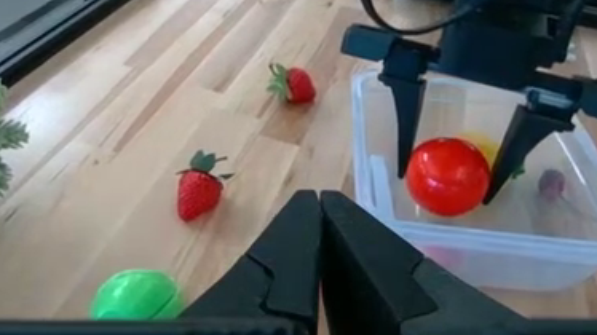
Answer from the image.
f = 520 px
1. After rotating the image 360 degrees, is the strawberry at x=200, y=189 on the left or right of the red tomato at x=447, y=168?
Left.
2. Suppose something hits the red tomato at x=447, y=168 on the side opposite the strawberry at x=200, y=189. Does the red tomato at x=447, y=168 move left or right in the image?
Left.
